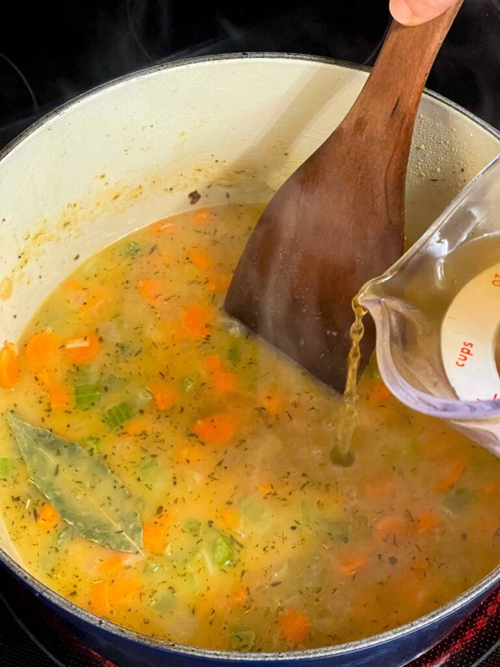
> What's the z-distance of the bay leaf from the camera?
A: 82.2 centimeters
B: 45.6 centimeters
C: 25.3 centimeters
B
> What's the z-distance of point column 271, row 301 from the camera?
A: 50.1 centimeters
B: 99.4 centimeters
A
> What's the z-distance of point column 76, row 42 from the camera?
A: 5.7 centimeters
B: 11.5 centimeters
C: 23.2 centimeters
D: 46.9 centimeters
D
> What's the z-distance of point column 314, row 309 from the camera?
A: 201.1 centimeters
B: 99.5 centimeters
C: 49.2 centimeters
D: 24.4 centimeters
C
